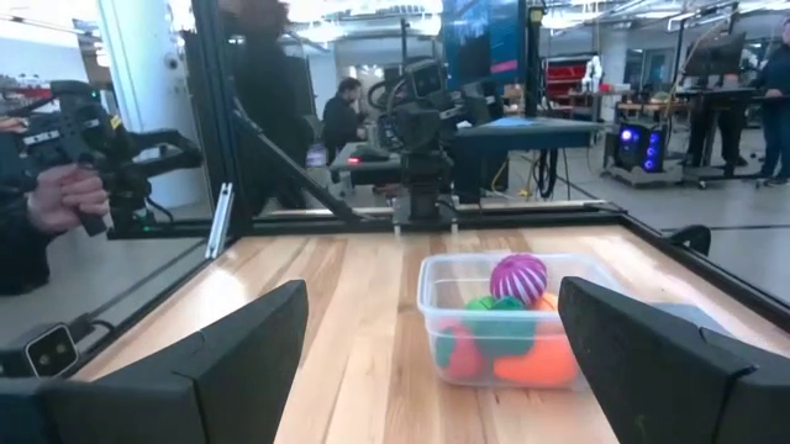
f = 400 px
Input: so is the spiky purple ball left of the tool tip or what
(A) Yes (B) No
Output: B
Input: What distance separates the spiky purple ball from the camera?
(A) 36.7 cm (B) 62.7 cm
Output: A
